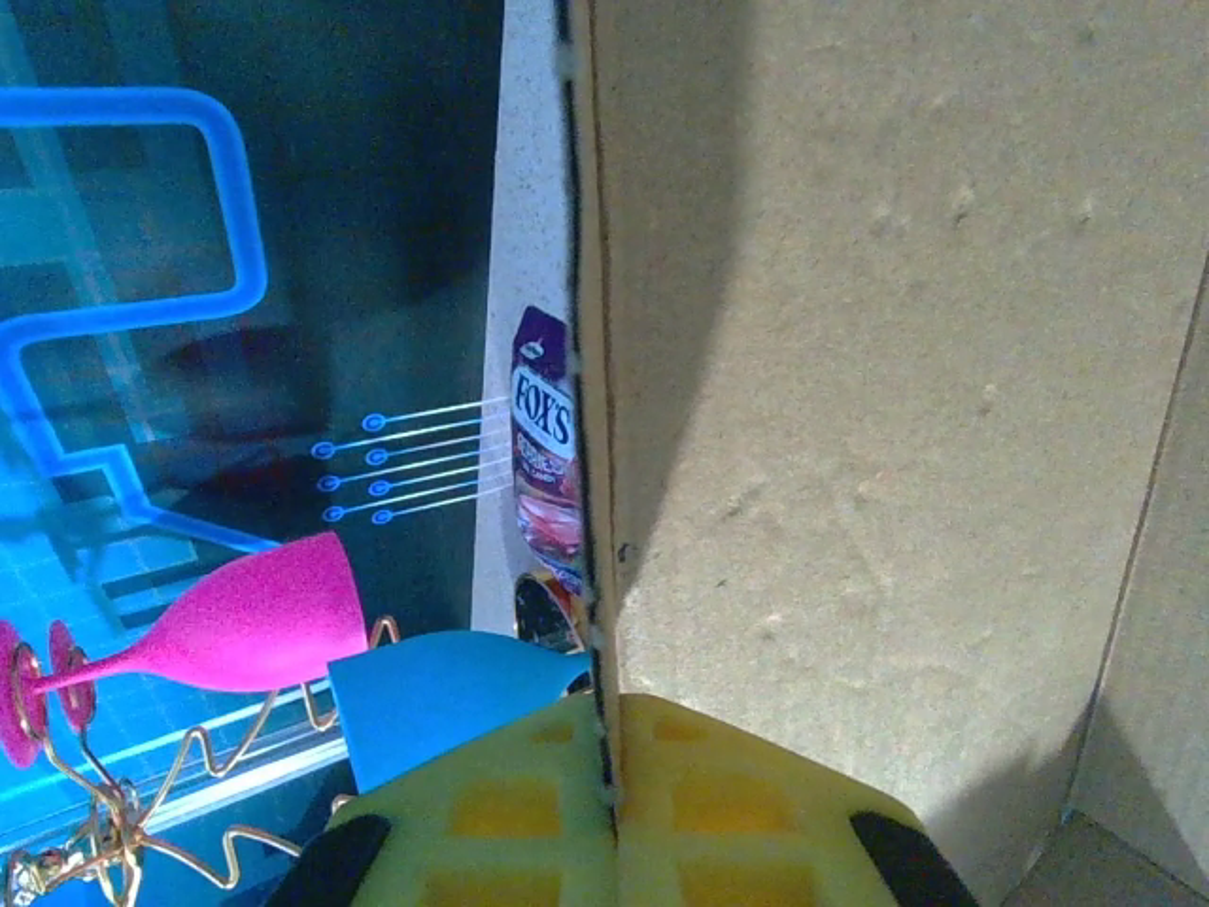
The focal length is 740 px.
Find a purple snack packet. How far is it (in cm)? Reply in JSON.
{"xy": [543, 462], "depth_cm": 40.6}
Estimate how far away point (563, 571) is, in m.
0.45
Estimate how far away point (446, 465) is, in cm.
62.6
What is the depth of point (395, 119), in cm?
41.1
